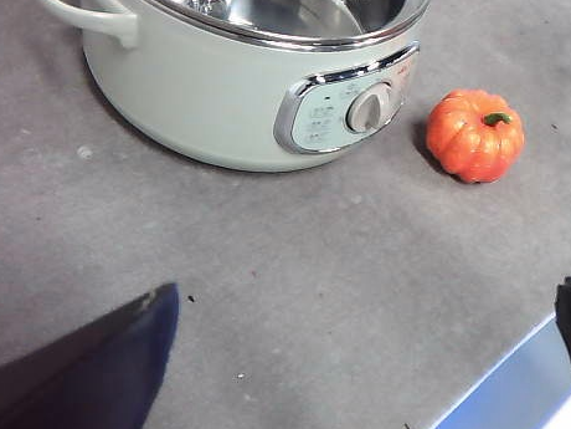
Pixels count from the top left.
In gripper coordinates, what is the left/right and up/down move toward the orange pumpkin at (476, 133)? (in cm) right: 8.7, then down: 5.1
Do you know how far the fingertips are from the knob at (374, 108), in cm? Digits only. 26.7
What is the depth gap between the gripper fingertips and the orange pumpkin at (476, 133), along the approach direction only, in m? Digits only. 0.332
